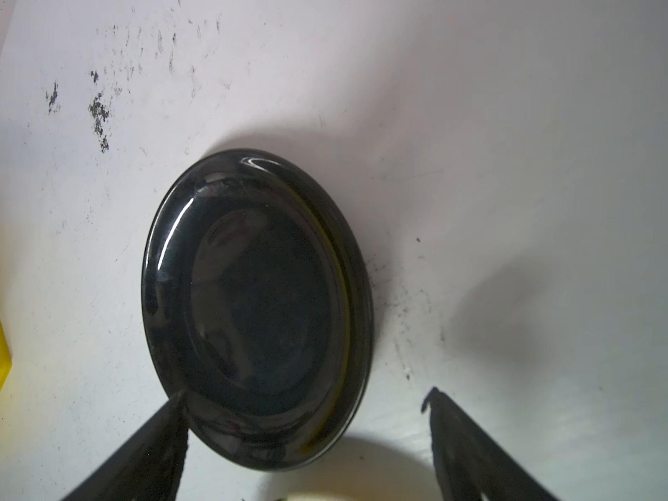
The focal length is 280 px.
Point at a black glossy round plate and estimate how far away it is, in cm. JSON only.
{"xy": [257, 303], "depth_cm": 15.0}
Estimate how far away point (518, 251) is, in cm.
10.0
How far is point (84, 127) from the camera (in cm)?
24.5
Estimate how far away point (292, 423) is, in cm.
13.3
